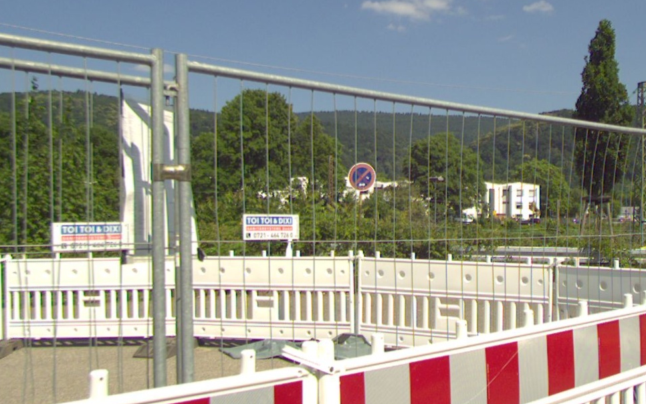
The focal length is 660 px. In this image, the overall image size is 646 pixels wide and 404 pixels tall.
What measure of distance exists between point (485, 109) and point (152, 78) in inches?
59.1

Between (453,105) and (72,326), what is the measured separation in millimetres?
6621

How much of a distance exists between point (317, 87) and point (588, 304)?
4.47m

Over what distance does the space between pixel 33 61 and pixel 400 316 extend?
8134 mm

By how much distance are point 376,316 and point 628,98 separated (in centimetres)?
971

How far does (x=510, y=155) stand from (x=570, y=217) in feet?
39.1

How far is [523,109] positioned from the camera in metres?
3.21

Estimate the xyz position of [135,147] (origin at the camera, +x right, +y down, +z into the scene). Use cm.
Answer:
(-65, -18, 238)

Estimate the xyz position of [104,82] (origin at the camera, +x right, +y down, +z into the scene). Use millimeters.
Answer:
(-663, -352, 2102)

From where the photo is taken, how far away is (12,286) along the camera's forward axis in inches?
328

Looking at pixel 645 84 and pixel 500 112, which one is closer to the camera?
pixel 500 112

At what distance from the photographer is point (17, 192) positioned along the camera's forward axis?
559 inches

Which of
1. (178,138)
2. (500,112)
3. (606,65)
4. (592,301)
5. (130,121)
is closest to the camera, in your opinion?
(130,121)

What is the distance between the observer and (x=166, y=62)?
7.54 feet

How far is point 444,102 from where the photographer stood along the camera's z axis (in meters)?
2.96

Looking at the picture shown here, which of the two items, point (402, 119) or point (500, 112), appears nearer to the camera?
point (402, 119)

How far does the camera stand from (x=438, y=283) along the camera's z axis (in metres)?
6.91

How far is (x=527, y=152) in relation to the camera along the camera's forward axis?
3171 mm

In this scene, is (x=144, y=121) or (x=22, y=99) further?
(x=22, y=99)

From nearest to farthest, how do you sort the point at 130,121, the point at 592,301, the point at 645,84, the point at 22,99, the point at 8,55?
the point at 8,55
the point at 130,121
the point at 592,301
the point at 22,99
the point at 645,84

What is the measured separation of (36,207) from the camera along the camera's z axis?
48.1 feet

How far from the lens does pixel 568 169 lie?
3308 millimetres

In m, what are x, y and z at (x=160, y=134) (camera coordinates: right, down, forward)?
(-0.62, -0.25, 2.63)
